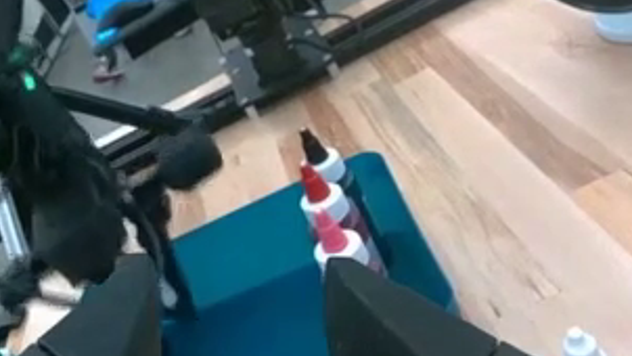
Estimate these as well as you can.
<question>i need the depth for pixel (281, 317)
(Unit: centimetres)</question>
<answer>Looks like 50.9 centimetres.</answer>
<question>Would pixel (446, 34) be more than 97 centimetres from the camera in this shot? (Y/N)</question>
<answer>N.</answer>
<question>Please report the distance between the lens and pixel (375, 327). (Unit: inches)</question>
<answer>Depth: 3.4 inches.</answer>
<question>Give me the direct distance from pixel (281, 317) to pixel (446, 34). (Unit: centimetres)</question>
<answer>About 40.4 centimetres.</answer>
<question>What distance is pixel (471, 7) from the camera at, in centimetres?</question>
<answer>I'd estimate 80.0 centimetres.</answer>
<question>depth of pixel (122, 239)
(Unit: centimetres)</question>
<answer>40.6 centimetres or so.</answer>
